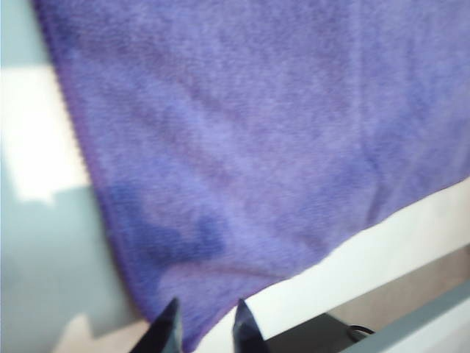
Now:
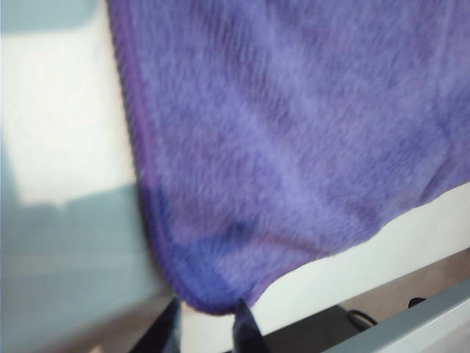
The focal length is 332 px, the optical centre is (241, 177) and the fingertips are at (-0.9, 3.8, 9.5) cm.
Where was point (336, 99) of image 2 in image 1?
[267, 154]
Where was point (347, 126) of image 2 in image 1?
[283, 172]
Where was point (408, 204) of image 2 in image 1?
[356, 227]
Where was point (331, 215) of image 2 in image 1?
[279, 245]
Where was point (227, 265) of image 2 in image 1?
[193, 295]
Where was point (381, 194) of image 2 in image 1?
[321, 223]
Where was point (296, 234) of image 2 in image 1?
[248, 264]
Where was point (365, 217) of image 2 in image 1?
[312, 243]
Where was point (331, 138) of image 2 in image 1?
[270, 183]
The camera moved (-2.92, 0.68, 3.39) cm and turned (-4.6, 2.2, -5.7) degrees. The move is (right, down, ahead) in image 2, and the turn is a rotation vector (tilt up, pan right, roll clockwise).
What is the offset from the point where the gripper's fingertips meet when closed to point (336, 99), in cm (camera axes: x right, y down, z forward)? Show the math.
In image 1: (267, 154)
Lens distortion: small
Without the rotation = (267, 154) rotated by (4.6, -2.2, 5.7) degrees = (258, 129)
Parallax in x = 258 - 336 = -78 px
Pixels from centre = 258 - 241 = 17 px
Depth = (focal length * move right - pixels from centre * move ahead) / parallax = (332 * (-2.92) - 17 * 3.39) / (-78) = (-969.44 - 57.63) / (-78) = -1027.07 / (-78) = 13.2 cm
Right of the camera = (x - centre x) * depth / focal length = (336 - 241) * 13.2 / 332 = 3.8 cm
Down from the camera = (y - centre y) * depth / focal length = (99 - 177) * 13.2 / 332 = -3.1 cm
Offset = (right, down, depth) - fingertips = (3.8, -3.1, 13.2) - (-0.9, 3.8, 9.5) = (4.7, -6.9, 3.7) cm
Is that point where the fingertips would close? no
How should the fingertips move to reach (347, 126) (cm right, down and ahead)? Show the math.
In image 1: (283, 172)
Lens distortion: small
Without the rotation = (283, 172) rotated by (4.6, -2.2, 5.7) degrees = (272, 149)
Parallax in x = 272 - 347 = -75 px
Pixels from centre = 272 - 241 = 31 px
Depth = (focal length * move right - pixels from centre * move ahead) / parallax = (332 * (-2.92) - 31 * 3.39) / (-75) = (-969.44 - 105.09) / (-75) = -1074.53 / (-75) = 14.3 cm
Right of the camera = (x - centre x) * depth / focal length = (347 - 241) * 14.3 / 332 = 4.6 cm
Down from the camera = (y - centre y) * depth / focal length = (126 - 177) * 14.3 / 332 = -2.2 cm
Offset = (right, down, depth) - fingertips = (4.6, -2.2, 14.3) - (-0.9, 3.8, 9.5) = (5.5, -6.0, 4.8) cm
Is that point where the fingertips would close? no
